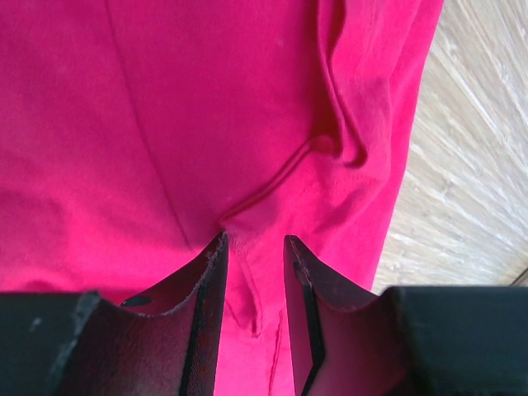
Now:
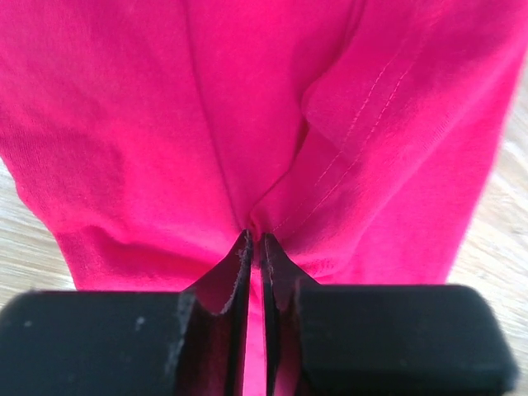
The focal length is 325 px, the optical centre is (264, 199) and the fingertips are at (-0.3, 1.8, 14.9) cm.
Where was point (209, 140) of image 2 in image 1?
[161, 186]
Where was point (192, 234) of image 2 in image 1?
[144, 271]
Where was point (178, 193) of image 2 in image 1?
[129, 236]
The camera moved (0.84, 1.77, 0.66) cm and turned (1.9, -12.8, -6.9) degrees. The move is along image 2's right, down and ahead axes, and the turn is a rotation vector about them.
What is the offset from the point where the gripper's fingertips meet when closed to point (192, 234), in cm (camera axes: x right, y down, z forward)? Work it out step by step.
Same point in image 1: (144, 271)
Lens distortion: small
Without the rotation = (144, 271) rotated by (-1.9, 12.8, 6.9) degrees = (213, 268)
Disparity in y = 268 - 234 = 34 px
Pixels from centre = 268 - 199 = 69 px
Depth = (focal length * move down - pixels from centre * move ahead) / disparity = (325 * 1.77 - 69 * 0.66) / 34 = (575.25 - 45.54) / 34 = 529.71 / 34 = 15.6 cm
Right of the camera = (x - centre x) * depth / focal length = (192 - 264) * 15.6 / 325 = -3.5 cm
Down from the camera = (y - centre y) * depth / focal length = (234 - 199) * 15.6 / 325 = 1.7 cm
From the fingertips = (right, down, depth) - fingertips = (-3.5, 1.7, 15.6) - (-0.3, 1.8, 14.9) = (-3.2, -0.1, 0.7) cm
Would the fingertips close on that exact spot? maybe
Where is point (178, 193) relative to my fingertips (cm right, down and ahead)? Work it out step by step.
Same point in image 1: (129, 236)
Lens distortion: small
Without the rotation = (129, 236) rotated by (-1.9, 12.8, 6.9) degrees = (204, 233)
Disparity in y = 233 - 193 = 40 px
Pixels from centre = 233 - 199 = 34 px
Depth = (focal length * move down - pixels from centre * move ahead) / disparity = (325 * 1.77 - 34 * 0.66) / 40 = (575.25 - 22.44) / 40 = 552.81 / 40 = 13.8 cm
Right of the camera = (x - centre x) * depth / focal length = (178 - 264) * 13.8 / 325 = -3.7 cm
Down from the camera = (y - centre y) * depth / focal length = (193 - 199) * 13.8 / 325 = -0.3 cm
From the fingertips = (right, down, depth) - fingertips = (-3.7, -0.3, 13.8) - (-0.3, 1.8, 14.9) = (-3.4, -2.1, -1.1) cm
Would the fingertips close on that exact spot? no
